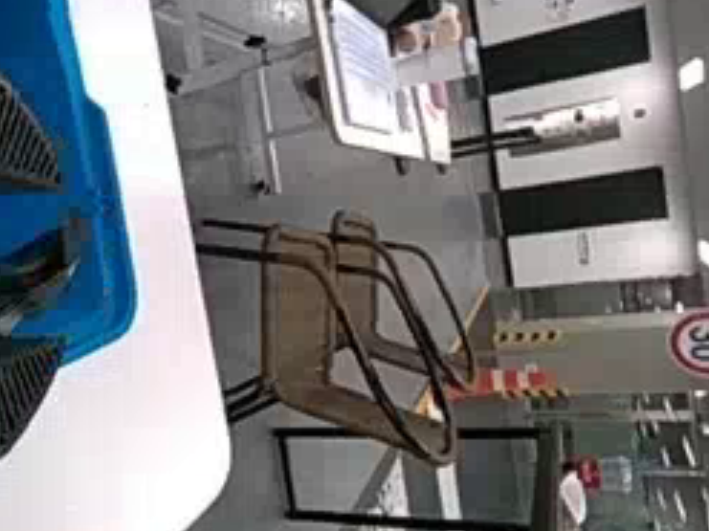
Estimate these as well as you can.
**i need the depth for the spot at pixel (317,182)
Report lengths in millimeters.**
3111 mm

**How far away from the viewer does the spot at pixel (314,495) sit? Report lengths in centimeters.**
258 cm

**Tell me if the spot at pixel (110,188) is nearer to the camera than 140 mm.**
No

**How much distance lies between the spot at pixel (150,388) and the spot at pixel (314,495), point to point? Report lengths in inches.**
91 in

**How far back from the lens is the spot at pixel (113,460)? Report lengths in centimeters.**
39 cm

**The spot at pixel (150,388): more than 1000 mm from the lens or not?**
No

